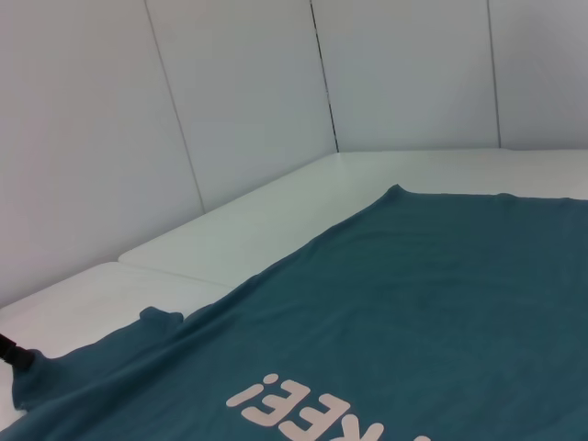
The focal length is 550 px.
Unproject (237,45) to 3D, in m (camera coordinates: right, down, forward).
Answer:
(-0.119, -0.342, 1.081)

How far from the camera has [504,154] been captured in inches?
38.79

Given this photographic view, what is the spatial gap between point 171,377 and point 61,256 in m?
0.459

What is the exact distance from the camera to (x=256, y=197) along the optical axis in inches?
43.20

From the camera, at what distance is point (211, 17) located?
103.7cm

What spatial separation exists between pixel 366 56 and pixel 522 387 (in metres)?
0.854

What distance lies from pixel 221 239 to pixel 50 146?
29.8 centimetres

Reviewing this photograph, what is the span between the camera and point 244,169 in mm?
1134

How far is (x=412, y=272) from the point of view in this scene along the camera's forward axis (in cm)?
63.0

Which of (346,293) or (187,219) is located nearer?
(346,293)

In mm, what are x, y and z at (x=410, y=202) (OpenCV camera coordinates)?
(171, -31, 859)

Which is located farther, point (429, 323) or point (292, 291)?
point (292, 291)

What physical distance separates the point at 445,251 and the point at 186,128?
0.568 m

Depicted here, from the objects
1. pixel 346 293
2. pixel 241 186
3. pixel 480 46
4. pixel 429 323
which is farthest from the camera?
pixel 241 186

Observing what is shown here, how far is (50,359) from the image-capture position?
60.8 cm

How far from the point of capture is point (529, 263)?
59.2 centimetres

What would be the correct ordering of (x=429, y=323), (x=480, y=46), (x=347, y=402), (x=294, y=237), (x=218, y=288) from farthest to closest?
(x=480, y=46), (x=294, y=237), (x=218, y=288), (x=429, y=323), (x=347, y=402)

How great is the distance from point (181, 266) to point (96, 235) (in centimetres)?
20.2

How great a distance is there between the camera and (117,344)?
2.024 feet

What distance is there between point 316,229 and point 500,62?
0.430m

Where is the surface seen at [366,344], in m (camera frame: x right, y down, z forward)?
(0.061, 0.111, 0.511)

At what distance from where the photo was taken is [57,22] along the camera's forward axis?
853 mm

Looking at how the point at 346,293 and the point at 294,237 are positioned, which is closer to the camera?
the point at 346,293
